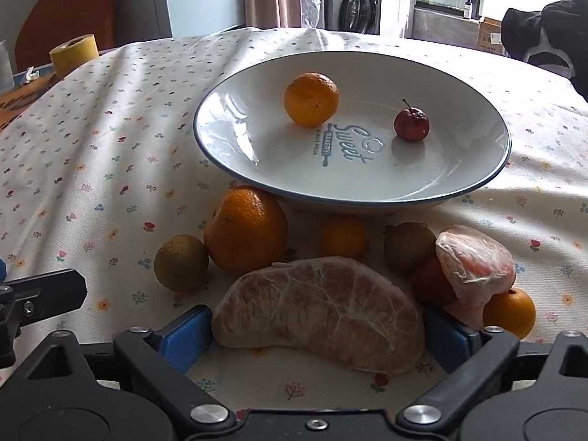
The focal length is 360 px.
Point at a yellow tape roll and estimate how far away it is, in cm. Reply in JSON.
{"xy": [75, 52], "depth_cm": 40.6}
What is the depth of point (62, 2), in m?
0.79
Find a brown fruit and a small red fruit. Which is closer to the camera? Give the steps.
Brown fruit: at (410, 243), depth ≈ 16.3 cm
Small red fruit: at (412, 127), depth ≈ 23.8 cm
Comparison: 16.3 < 23.8
Closer: brown fruit
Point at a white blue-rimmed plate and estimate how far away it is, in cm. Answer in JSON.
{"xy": [353, 161], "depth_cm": 23.0}
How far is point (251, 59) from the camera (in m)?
0.37
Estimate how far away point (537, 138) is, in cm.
26.7
